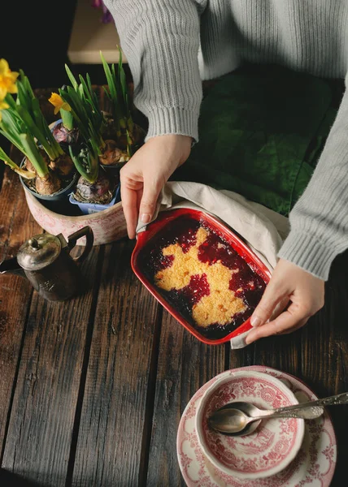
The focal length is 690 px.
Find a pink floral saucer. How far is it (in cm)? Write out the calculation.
Location: (292, 476)
Opposite edges: (176, 446), (336, 446)
Span in pixels = 336 - 176 = 160 px
True span ~ 20.1 cm
Depth = focal length * true span / span in pixels = 690 * 20.1 / 160 = 86.7 cm
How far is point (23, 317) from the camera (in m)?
0.99
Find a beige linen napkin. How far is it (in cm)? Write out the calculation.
Location: (231, 213)
Opposite edges: (171, 181), (276, 252)
Span in pixels = sqrt((276 - 171)**2 + (252 - 181)**2) = 127 px
True span ~ 17.9 cm
Depth = focal length * true span / span in pixels = 690 * 17.9 / 127 = 97.3 cm
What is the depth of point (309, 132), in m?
1.03
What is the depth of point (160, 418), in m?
0.93
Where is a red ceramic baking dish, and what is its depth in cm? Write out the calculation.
Location: (199, 273)
Opposite edges: (150, 223), (250, 329)
Span in pixels = sqrt((250 - 150)**2 + (329 - 223)**2) = 146 px
True span ~ 20.4 cm
Depth = focal length * true span / span in pixels = 690 * 20.4 / 146 = 96.4 cm
